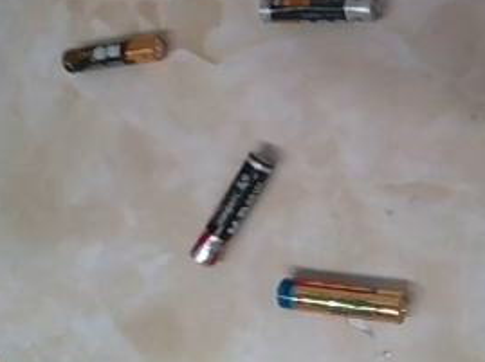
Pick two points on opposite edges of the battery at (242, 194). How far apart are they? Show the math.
Physical size ~ 4.7 cm
Endpoints: (200, 264), (267, 153)
Size in the image = sqrt((267 - 200)**2 + (264 - 153)**2) = 130 px
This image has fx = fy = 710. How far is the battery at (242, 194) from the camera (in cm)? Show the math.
Depth = focal length * physical size / size in the image = 710 * 4.7 / 130 = 25.7 cm
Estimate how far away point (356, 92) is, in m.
0.244
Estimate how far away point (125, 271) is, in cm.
26.6
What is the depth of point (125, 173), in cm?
27.3
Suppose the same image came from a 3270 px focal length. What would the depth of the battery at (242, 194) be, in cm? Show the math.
Depth = focal length * physical size / size in the image = 3270 * 4.7 / 130 = 118.2 cm
